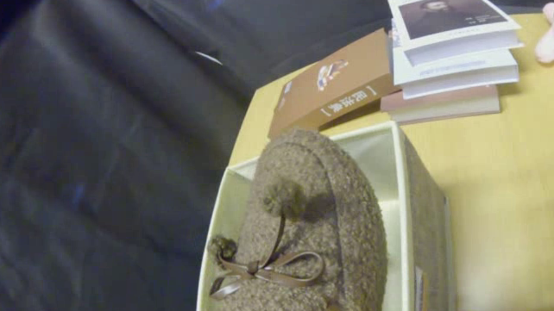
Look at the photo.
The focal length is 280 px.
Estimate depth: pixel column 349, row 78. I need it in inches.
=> 17.4 inches.
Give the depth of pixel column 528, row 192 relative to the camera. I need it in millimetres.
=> 218 millimetres.
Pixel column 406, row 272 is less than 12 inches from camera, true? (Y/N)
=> Y.
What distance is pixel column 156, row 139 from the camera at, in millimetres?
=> 740 millimetres.
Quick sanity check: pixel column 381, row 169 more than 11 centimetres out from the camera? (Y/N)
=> Y.
